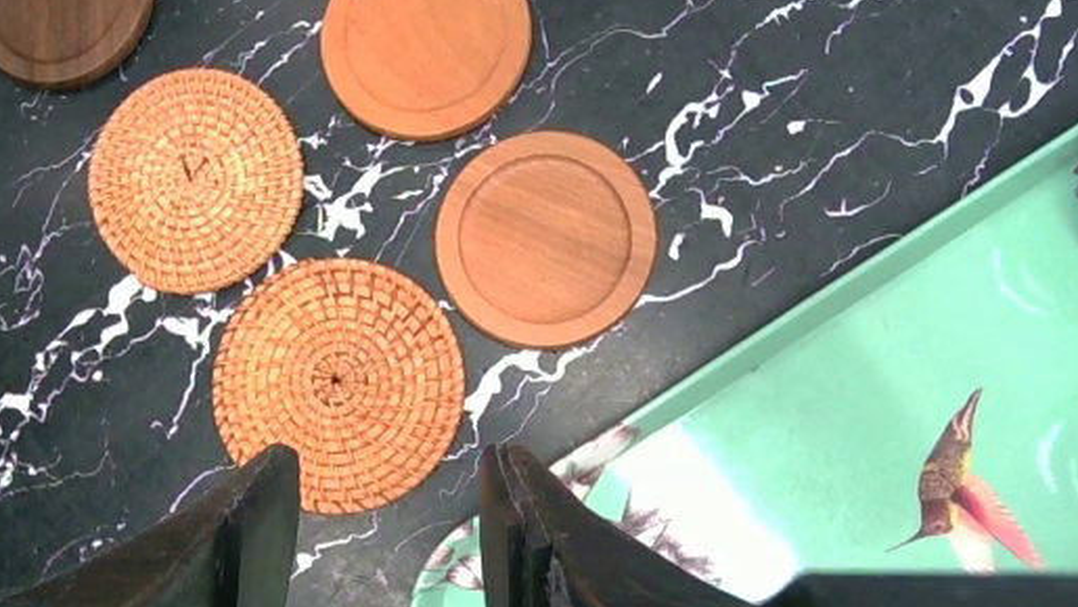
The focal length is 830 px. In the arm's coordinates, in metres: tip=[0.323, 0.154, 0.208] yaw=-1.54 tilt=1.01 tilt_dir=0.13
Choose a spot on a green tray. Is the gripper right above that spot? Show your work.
Green tray: pixel (773, 467)
Spot straight below the gripper: (471, 461)
Gap right in the picture: about 0.117 m
Gap up in the picture: about -0.003 m
Picture right, in the arm's axes = (cos(yaw), sin(yaw)) = (cos(-1.54), sin(-1.54)) = (0.031, -1.000)
Picture up, in the arm's axes = (-sin(yaw), cos(yaw)) = (1.000, 0.031)
Move = gap right * picture right + gap up * picture up = 0.117 * (0.031, -1.000) + (-0.003) * (1.000, 0.031) = (0.001, -0.117) m
Goal = tip + move = (0.323, 0.154) + (0.001, -0.117) = (0.324, 0.037) m
Distance to move = sqrt(0.001^2 + (-0.117)^2) = 0.117 m
Lined up (within 0.02 m)? 0.117 >= 0.02, so no
